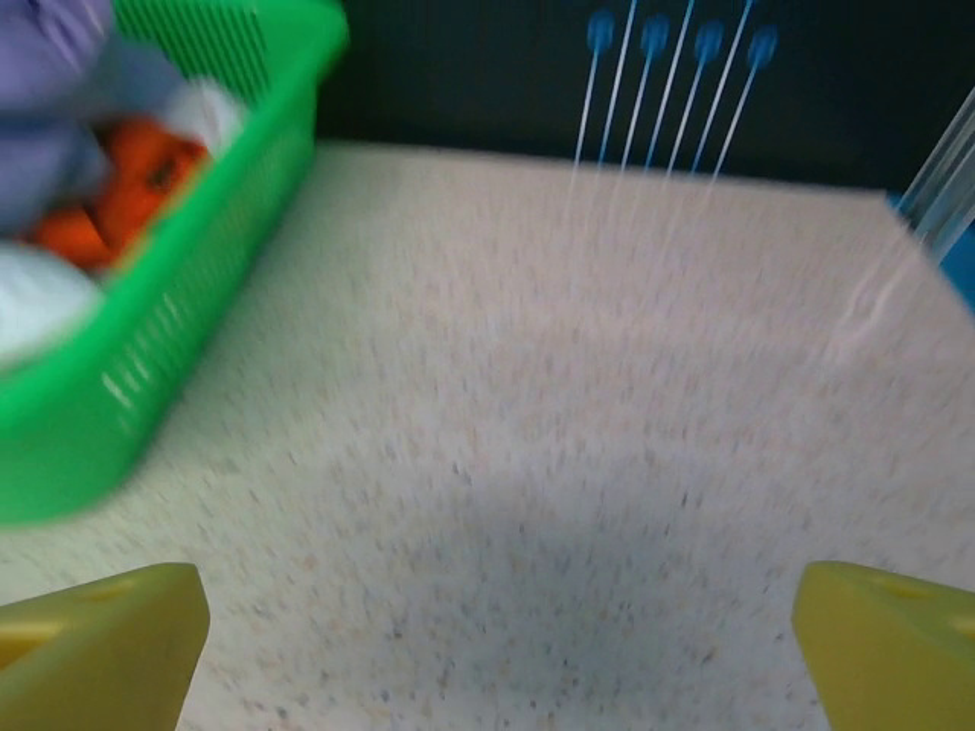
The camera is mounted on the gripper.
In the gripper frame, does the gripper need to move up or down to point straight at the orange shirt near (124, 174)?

You'd move up.

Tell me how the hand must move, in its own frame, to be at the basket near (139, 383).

The gripper should go 13.6 cm left, 3.2 cm down and 13.3 cm forward.

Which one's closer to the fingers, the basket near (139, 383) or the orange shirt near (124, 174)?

The basket sits closer.

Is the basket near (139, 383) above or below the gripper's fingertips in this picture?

In the picture, the basket near (139, 383) is above the gripper's fingertips.

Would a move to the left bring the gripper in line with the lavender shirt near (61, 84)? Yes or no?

yes

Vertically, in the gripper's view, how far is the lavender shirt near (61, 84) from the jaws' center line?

It's 7.1 cm up.

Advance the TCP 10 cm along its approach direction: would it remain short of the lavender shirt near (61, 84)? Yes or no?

yes

